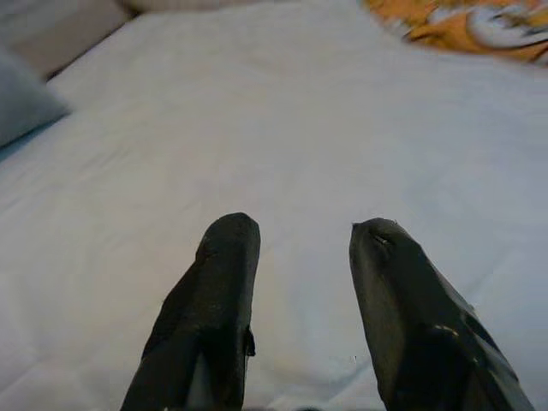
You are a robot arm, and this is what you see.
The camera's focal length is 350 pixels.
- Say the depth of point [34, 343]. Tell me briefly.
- 31.8 centimetres, roughly.
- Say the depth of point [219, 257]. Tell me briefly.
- 7.5 centimetres, roughly.
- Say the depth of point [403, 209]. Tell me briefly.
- 35.5 centimetres, roughly.
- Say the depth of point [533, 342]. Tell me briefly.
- 26.4 centimetres, roughly.
